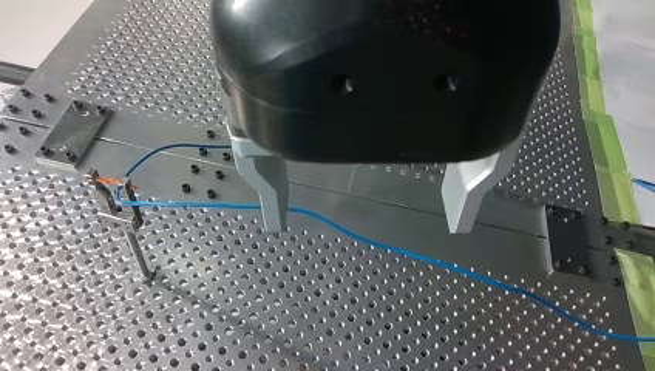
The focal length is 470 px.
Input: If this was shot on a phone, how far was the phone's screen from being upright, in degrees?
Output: 53
